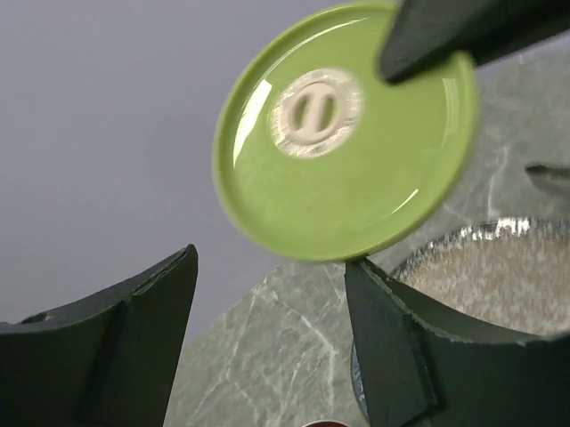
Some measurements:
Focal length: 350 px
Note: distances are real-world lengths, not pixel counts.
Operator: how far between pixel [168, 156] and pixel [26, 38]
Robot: 9.3 in
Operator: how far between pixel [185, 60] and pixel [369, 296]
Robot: 20.9 in
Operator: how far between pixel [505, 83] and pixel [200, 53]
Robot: 22.1 in
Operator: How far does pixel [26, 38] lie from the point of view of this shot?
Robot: 18.2 in
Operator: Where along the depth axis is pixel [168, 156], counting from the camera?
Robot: 22.3 in
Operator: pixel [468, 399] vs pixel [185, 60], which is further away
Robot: pixel [185, 60]
